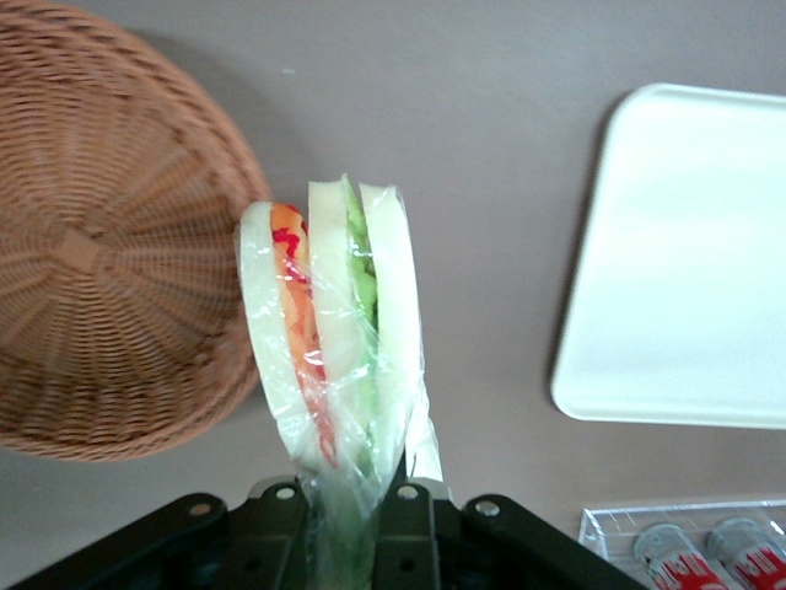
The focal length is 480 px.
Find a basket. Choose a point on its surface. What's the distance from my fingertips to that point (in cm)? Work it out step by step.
Where the fingertips would meet: pixel (360, 454), depth ≈ 16.3 cm
Basket: pixel (129, 178), depth ≈ 31.4 cm
Ahead = object depth - fingertip depth = 31.4 - 16.3 = 15.1 cm
Right of the fingertips ≈ -16.4 cm
Down from the fingertips ≈ -13.4 cm
Straight-line distance = √(ahead² + right² + down²) = √(15.1² + (-16.4)² + (-13.4)²) = 26.0 cm
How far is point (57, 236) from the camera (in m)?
0.325
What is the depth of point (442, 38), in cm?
31.4
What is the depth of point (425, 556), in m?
0.087
